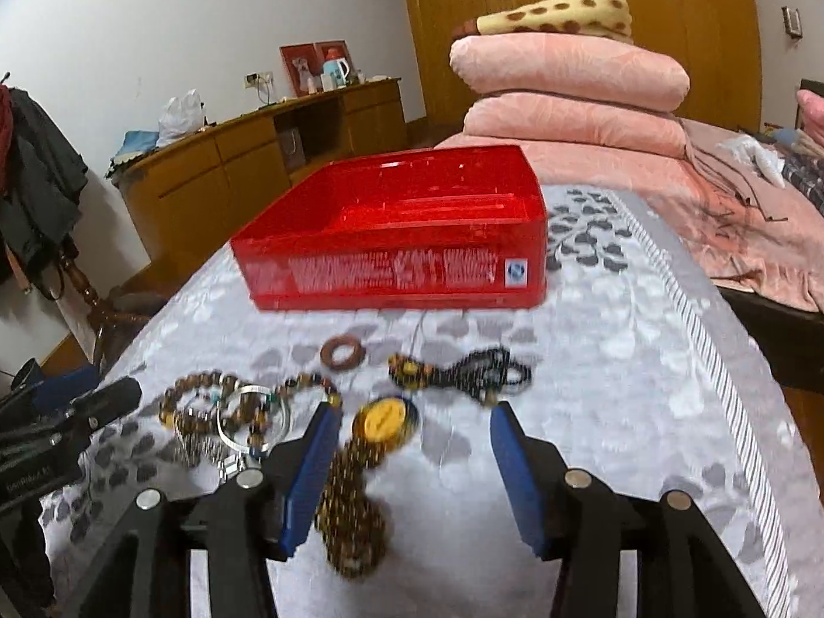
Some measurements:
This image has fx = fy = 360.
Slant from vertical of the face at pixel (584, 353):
90°
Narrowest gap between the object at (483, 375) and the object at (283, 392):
1.3 in
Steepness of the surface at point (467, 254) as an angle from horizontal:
90°
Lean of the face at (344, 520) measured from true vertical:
81°
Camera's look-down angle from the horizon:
37°
